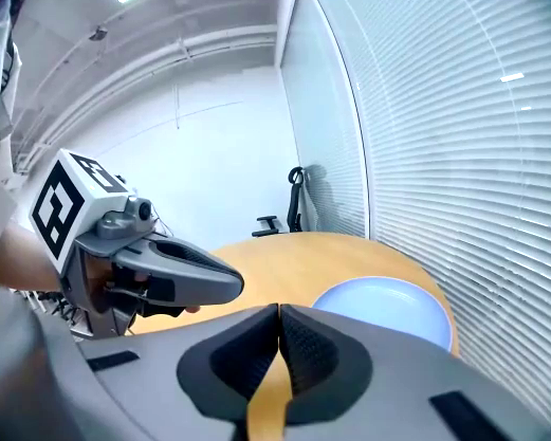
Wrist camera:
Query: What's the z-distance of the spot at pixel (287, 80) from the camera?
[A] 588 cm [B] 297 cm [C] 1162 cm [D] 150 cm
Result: D
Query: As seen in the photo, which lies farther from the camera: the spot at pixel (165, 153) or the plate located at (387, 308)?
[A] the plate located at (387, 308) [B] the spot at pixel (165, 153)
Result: B
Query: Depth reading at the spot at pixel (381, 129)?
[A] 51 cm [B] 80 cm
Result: A
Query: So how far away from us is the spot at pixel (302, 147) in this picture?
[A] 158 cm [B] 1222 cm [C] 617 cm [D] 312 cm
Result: A
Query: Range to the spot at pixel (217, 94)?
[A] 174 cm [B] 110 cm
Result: A
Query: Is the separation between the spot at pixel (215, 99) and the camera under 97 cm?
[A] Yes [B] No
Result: B
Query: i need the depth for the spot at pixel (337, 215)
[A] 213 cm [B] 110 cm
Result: B
